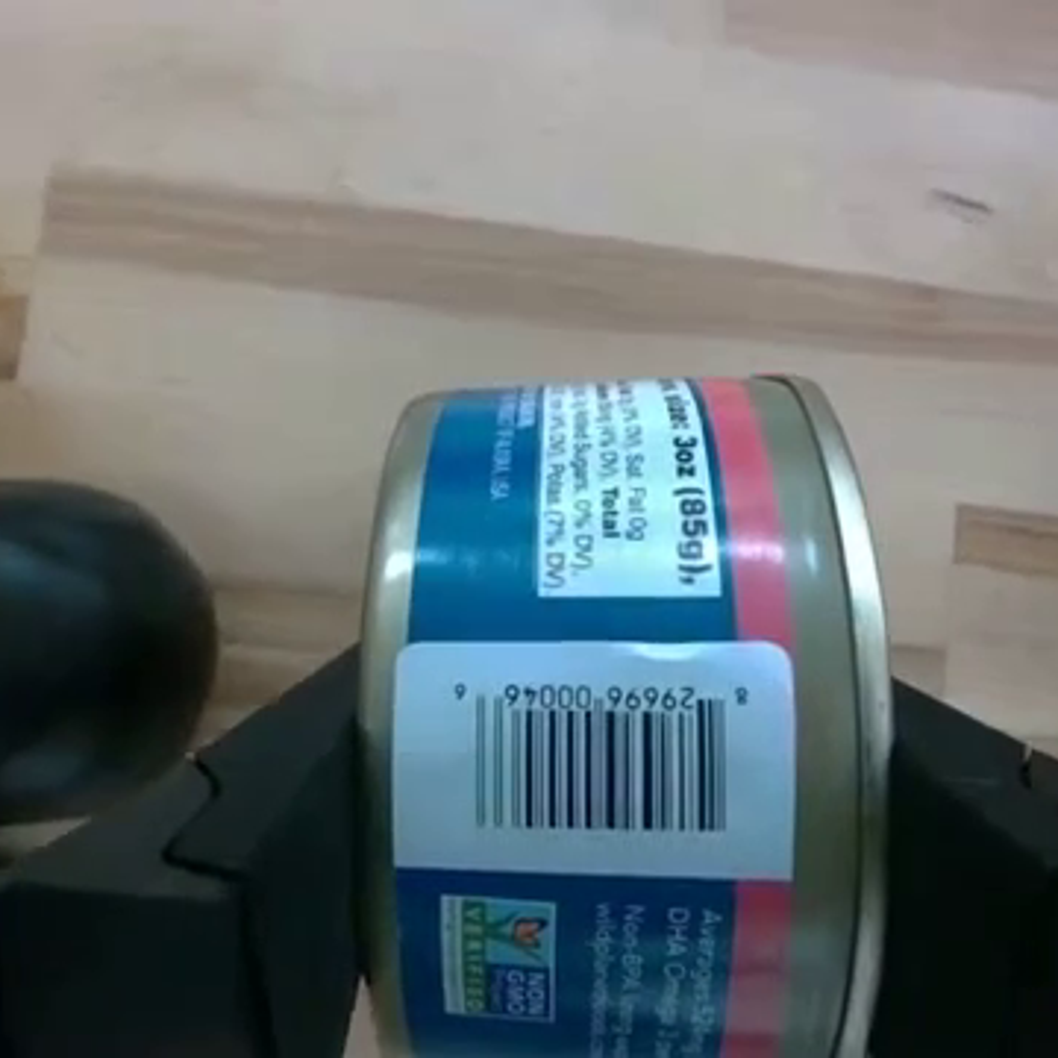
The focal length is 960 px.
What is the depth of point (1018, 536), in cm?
19.1
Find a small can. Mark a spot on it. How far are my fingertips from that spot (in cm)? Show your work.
Where the fingertips would meet: at (602, 684), depth ~ 10.9 cm
Small can: at (627, 706), depth ~ 8.0 cm
Forward = object depth - fingertip depth = 8.0 - 10.9 = -2.9 cm
Right of the fingertips ~ -0.1 cm
Down from the fingertips ~ -0.3 cm
Distance = sqrt(forward**2 + right**2 + down**2) = sqrt((-2.9)**2 + (-0.1)**2 + (-0.3)**2) = 2.9 cm
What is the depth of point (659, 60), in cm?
19.4
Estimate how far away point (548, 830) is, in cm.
8.0
